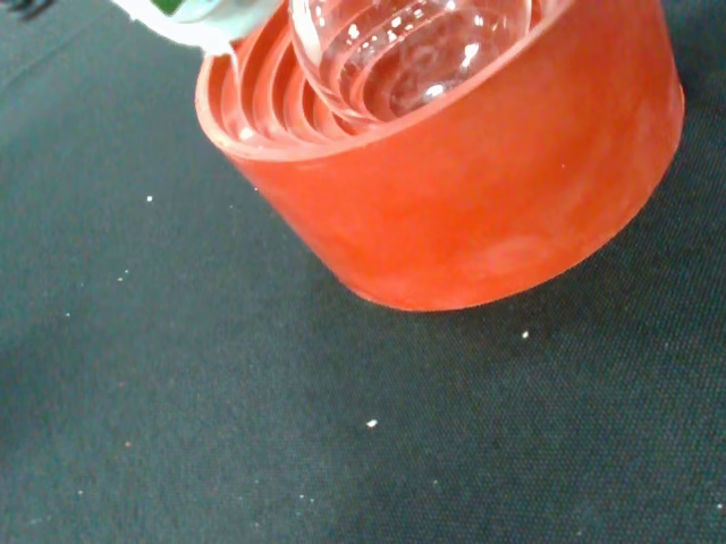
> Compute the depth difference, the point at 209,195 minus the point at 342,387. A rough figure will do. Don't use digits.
Seventy-three millimetres
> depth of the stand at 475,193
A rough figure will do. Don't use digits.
One hundred twenty millimetres
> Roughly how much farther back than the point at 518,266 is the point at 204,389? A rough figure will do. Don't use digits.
Thirty-six millimetres
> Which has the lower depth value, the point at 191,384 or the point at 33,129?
The point at 191,384
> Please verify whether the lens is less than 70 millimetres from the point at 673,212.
No
